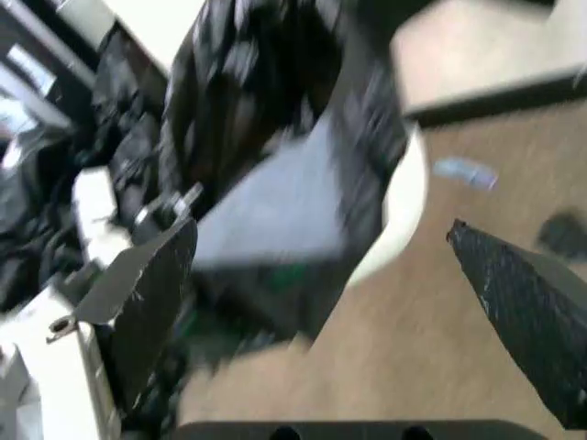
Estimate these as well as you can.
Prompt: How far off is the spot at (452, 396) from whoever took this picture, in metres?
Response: 0.440 m

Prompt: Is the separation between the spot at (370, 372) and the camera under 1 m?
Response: yes

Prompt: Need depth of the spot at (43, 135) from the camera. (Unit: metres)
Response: 0.766 m

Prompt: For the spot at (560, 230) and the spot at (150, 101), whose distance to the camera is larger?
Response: the spot at (150, 101)

